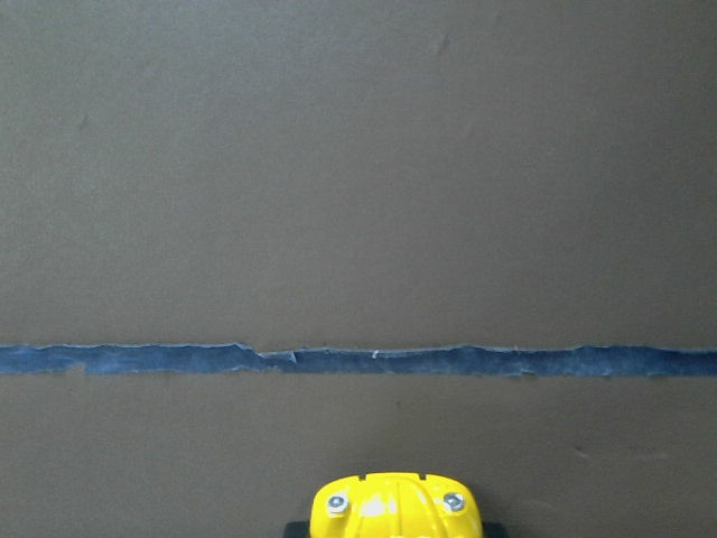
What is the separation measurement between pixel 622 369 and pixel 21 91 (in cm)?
22.2

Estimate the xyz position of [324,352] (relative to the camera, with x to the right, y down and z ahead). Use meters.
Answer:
(-0.011, 0.026, 0.167)

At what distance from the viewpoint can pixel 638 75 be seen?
17.6 centimetres

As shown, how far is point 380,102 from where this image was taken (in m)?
0.18

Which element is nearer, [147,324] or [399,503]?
[399,503]

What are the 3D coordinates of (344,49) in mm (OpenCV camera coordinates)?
(-5, -76, 179)

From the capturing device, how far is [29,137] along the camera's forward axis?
178 mm

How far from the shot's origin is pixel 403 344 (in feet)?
0.55

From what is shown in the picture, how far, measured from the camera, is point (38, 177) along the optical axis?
0.579 ft

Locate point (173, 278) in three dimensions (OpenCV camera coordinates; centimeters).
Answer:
(-6.1, 0.2, 17.1)

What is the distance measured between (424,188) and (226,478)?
0.367ft

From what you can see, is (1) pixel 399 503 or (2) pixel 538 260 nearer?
(1) pixel 399 503

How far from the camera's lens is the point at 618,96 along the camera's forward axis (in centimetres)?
17.5

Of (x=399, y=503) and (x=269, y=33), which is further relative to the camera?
(x=269, y=33)

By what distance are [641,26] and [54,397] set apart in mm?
232

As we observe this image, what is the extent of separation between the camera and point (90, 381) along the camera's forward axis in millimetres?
168

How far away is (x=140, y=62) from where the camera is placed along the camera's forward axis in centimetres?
18.1

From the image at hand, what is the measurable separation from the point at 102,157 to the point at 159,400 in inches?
3.31

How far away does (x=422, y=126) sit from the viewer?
0.17 metres

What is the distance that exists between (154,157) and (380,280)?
0.09m

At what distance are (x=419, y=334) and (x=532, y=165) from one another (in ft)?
0.22
